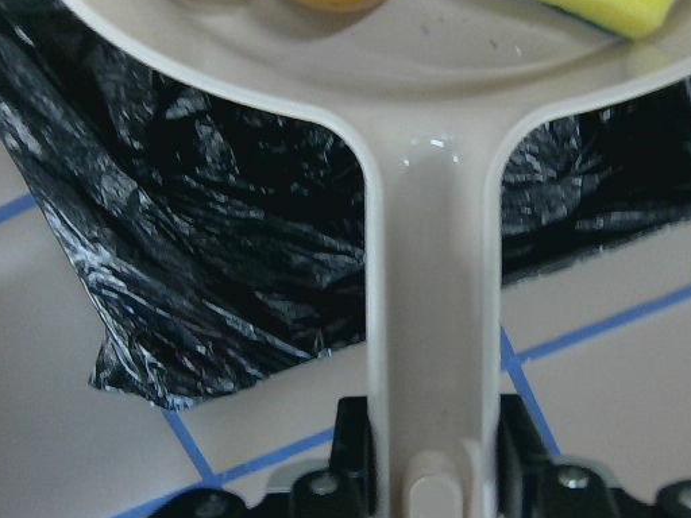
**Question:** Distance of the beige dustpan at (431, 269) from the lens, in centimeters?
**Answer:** 14.6 centimeters

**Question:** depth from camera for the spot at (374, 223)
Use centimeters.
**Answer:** 14.5 centimeters

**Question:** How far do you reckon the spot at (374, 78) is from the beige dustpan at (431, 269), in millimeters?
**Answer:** 73 millimeters

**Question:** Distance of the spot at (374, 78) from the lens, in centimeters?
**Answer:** 19.1 centimeters

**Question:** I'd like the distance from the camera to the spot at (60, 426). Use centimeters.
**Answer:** 47.0 centimeters

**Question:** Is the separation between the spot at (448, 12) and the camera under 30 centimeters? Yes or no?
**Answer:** yes

